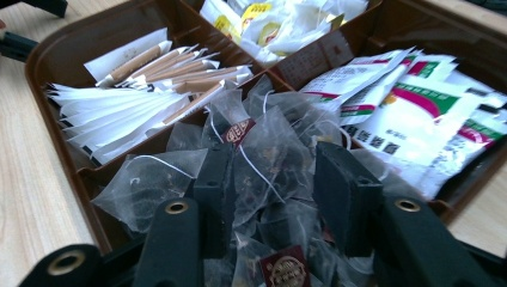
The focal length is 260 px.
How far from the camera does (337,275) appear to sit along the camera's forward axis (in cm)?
10.4

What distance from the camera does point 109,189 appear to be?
0.405 ft

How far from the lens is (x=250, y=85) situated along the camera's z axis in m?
0.167

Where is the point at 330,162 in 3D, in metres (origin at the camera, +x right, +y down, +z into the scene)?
(0.025, 0.006, 0.083)

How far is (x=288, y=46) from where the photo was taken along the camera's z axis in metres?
0.191

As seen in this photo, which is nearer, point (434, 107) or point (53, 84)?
point (434, 107)

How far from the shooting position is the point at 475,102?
0.145 metres

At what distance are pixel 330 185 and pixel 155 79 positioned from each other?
15.4cm

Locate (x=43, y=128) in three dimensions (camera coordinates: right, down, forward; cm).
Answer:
(-18.1, -1.3, 22.2)

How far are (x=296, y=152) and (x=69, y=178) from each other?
11.3 centimetres

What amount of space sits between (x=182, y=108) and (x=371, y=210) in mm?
121

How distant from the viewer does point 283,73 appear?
184 millimetres

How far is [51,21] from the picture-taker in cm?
31.5

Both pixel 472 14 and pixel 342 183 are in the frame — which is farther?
pixel 472 14

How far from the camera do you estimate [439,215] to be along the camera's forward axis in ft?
0.369

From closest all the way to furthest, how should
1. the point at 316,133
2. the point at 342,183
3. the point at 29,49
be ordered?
the point at 342,183, the point at 316,133, the point at 29,49

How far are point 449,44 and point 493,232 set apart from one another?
0.427ft
